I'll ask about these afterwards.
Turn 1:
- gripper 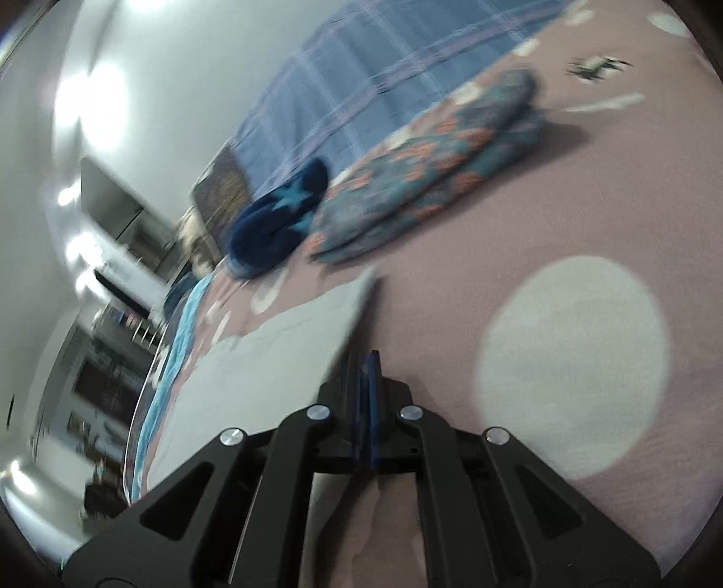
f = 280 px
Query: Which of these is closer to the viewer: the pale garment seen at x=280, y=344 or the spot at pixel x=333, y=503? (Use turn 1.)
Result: spot at pixel x=333, y=503
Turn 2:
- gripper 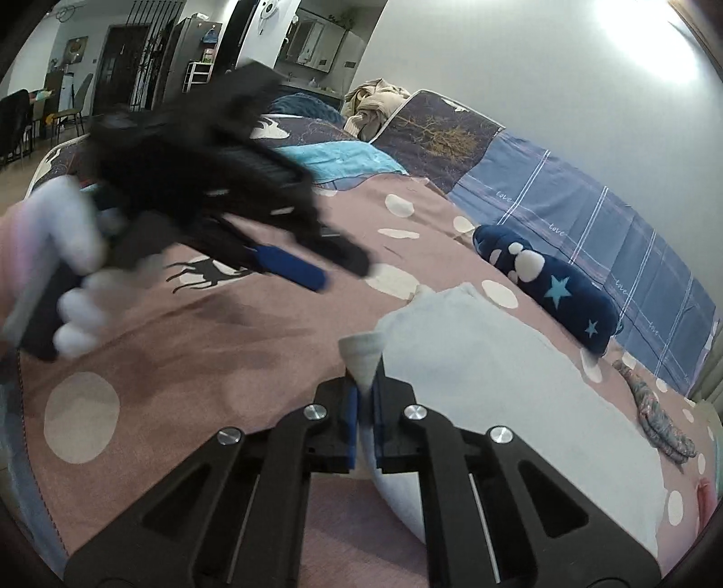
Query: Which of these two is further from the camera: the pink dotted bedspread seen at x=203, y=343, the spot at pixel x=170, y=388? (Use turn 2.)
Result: pink dotted bedspread seen at x=203, y=343
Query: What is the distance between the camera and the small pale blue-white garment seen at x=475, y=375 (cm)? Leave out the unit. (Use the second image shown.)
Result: 19.6
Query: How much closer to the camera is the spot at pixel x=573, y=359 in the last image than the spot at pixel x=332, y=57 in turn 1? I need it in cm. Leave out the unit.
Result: 39.8
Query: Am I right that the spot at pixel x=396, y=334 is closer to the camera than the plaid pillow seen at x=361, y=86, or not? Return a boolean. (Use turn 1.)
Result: True
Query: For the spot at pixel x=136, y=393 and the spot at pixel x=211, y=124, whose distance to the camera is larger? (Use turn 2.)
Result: spot at pixel x=136, y=393
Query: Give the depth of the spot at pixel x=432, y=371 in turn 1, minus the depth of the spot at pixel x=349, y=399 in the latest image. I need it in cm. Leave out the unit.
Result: 2.0
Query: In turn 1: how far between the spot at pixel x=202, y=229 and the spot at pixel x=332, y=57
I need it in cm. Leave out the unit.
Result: 108.3
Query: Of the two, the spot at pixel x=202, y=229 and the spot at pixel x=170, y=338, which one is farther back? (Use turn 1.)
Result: spot at pixel x=202, y=229
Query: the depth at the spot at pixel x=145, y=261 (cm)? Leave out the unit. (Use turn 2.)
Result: 9.6
